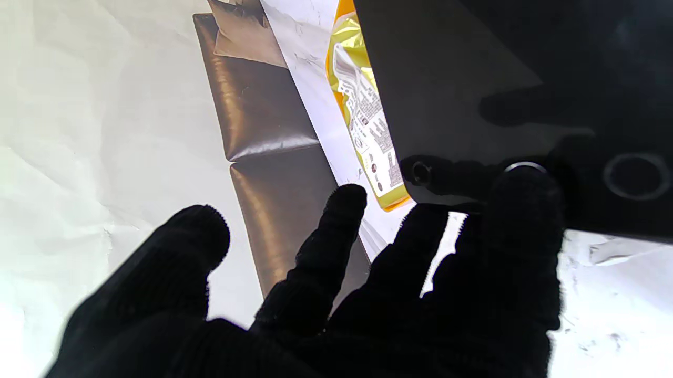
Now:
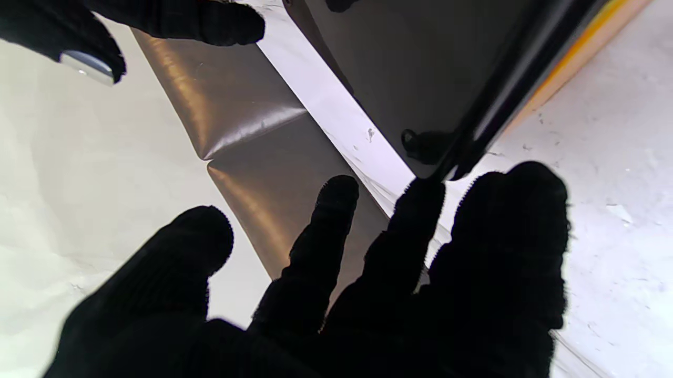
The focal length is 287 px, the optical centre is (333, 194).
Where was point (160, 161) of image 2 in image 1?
[195, 154]
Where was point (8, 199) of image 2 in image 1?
[74, 153]
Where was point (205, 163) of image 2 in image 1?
[229, 163]
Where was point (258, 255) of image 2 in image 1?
[251, 248]
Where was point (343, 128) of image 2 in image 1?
[342, 164]
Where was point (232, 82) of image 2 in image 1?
[267, 107]
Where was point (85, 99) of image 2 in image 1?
[152, 92]
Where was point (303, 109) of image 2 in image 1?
[316, 141]
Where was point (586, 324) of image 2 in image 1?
hidden
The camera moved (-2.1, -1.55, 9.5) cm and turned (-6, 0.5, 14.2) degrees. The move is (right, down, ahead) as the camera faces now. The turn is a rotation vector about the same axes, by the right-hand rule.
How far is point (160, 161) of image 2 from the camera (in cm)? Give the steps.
In image 1: (195, 154)
Lens distortion: small
Without the rotation = (195, 154) rotated by (6, -0.5, -14.2) degrees = (181, 159)
Disparity in x = 181 - 160 = 21 px
Pixels from centre = 181 - 333 = -152 px
Depth = (focal length · move right - pixels from centre · move ahead) / disparity = (287 · (-2.1) - (-152) · 9.5) / 21 = (-602.7 - (-1444)) / 21 = 841.3 / 21 = 40.1 cm
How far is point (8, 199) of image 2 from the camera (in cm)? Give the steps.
In image 1: (74, 153)
Lens distortion: too large to triangulate
Depth ≈ 35.2 cm
